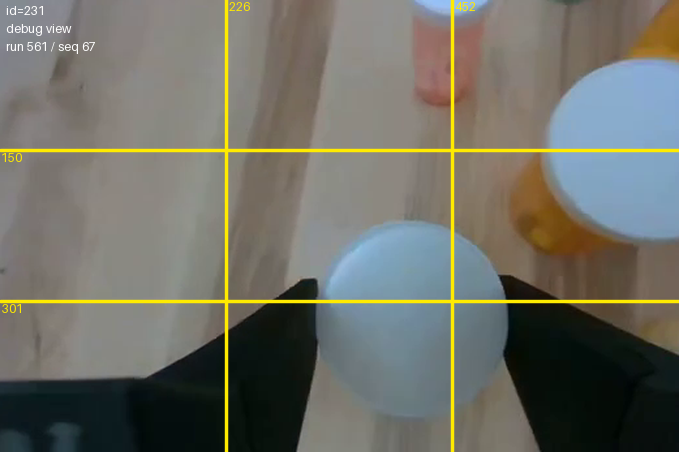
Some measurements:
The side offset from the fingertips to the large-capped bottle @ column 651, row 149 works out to 6 cm right.
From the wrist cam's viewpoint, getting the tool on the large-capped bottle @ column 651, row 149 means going up.
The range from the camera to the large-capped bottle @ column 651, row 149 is 10 cm.
